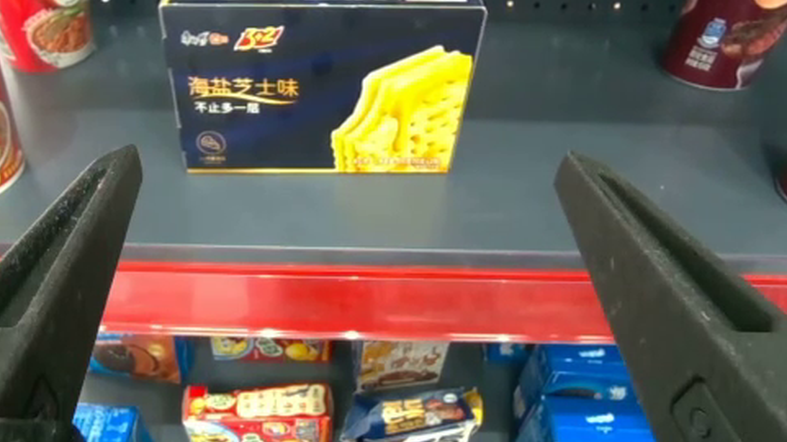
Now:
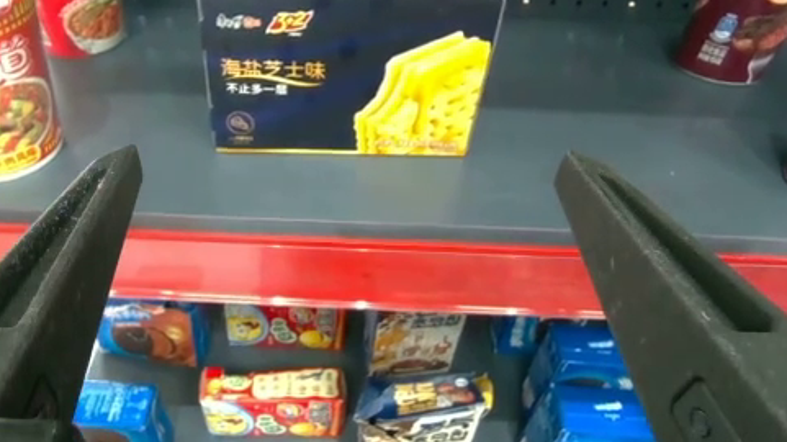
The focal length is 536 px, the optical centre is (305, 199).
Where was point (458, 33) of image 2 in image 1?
[438, 47]
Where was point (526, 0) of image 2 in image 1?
[509, 3]
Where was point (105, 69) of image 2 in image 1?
[73, 84]
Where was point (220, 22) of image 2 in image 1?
[184, 39]
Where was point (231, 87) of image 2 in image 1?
[200, 106]
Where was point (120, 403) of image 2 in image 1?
[99, 426]
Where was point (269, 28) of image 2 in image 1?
[237, 45]
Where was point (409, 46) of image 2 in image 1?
[387, 61]
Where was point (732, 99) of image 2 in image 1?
[721, 106]
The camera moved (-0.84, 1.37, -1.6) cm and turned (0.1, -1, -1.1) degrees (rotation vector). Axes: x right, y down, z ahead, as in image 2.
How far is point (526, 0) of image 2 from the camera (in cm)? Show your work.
Same point in image 1: (509, 3)
Lens distortion: small
With the camera's turn undone = (509, 3) rotated by (-0.1, 1, 1.1) degrees = (523, 7)
Shift in y = 7 - 0 = 7 px, too small to triangulate
Depth by eye ~ 50.5 cm
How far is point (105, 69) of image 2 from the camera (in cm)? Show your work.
Same point in image 1: (73, 84)
Lens distortion: small
With the camera's turn undone = (73, 84) rotated by (-0.1, 1, 1.1) degrees = (86, 82)
Shift in x = 86 - 105 = -19 px
Pixels from centre = 86 - 305 = -219 px
Depth = (focal length * move right - pixels from centre * move ahead) / shift = (536 * (-0.84) - (-219) * (-1.6)) / (-19) = (-450.24 - 350.4) / (-19) = -800.64 / (-19) = 42.1 cm
